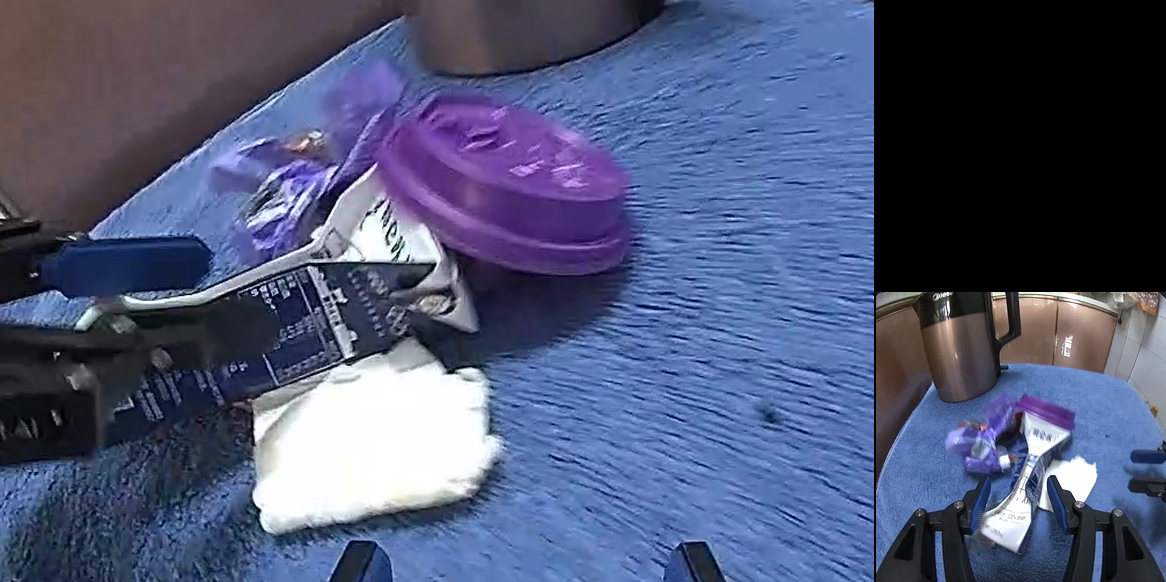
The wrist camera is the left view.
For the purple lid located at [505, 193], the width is 83 mm.
